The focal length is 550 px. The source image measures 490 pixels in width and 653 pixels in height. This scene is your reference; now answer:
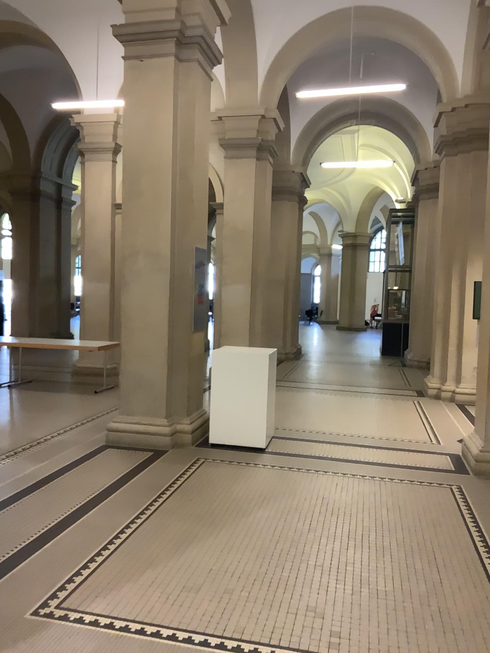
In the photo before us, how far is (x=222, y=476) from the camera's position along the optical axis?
4688 millimetres

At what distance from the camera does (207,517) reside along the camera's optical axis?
3.83 meters

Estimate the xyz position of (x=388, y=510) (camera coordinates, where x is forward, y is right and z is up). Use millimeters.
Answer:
(4047, 1065, -1412)

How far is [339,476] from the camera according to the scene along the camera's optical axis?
15.6 ft

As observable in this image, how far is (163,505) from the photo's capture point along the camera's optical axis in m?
4.03

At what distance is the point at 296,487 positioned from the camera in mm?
4480

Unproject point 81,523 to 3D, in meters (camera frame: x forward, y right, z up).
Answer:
(3.65, -1.08, -1.36)

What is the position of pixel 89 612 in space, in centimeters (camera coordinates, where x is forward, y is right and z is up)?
(266, -75, -142)

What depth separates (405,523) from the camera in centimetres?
382

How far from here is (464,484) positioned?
4.62m

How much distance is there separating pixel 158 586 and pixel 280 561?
742mm

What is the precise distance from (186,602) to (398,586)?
116cm

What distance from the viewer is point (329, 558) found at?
327cm

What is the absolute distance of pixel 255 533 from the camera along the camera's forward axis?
11.8ft
